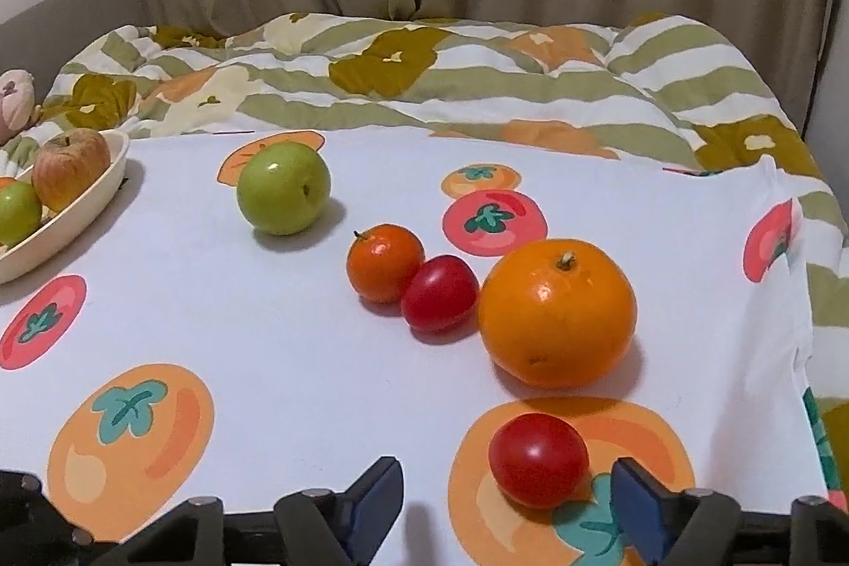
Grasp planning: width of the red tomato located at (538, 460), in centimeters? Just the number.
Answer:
3.3
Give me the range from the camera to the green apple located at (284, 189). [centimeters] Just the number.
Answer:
25.0
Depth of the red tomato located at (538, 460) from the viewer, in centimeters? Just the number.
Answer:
16.4
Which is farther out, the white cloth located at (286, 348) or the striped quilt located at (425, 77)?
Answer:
striped quilt
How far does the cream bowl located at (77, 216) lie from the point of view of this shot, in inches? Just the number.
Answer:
10.6
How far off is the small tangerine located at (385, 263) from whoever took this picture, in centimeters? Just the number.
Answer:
22.3
